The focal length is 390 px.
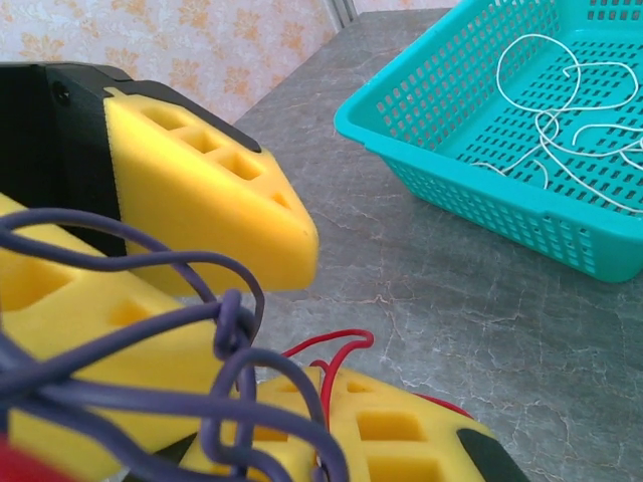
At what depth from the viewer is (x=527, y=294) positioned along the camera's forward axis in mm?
280

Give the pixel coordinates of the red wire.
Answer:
(342, 333)

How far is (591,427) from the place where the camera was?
21.9 cm

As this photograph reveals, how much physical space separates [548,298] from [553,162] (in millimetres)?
133

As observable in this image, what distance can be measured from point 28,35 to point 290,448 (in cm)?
63.0

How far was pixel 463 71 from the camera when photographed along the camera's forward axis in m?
0.38

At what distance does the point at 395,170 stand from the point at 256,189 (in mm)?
273

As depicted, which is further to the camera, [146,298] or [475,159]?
[475,159]

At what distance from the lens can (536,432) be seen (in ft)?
0.75

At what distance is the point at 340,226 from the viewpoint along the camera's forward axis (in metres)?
0.40

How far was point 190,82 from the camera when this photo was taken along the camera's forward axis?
636mm

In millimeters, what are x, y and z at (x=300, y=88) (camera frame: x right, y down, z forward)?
(-40, -244, 642)

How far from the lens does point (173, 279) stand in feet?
0.35

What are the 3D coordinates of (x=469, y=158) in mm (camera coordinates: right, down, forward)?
(142, -78, 386)

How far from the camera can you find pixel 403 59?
0.35 meters

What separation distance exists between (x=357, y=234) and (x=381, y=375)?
0.14m

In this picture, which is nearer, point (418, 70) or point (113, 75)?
point (113, 75)

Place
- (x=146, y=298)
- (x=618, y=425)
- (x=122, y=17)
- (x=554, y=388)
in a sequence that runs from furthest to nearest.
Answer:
1. (x=122, y=17)
2. (x=554, y=388)
3. (x=618, y=425)
4. (x=146, y=298)
